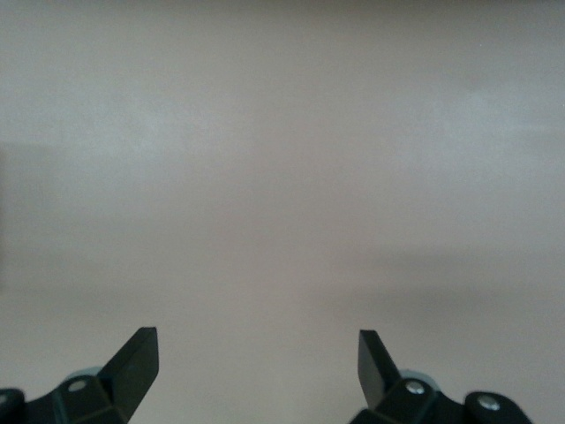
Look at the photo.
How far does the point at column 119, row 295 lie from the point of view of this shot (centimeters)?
57.9 centimeters

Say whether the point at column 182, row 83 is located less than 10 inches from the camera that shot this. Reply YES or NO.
NO

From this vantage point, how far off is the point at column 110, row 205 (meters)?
0.564 meters

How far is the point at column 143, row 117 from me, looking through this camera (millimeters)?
550 millimeters

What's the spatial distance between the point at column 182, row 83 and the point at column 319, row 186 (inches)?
10.9 inches

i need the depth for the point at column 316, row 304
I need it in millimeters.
583 millimeters

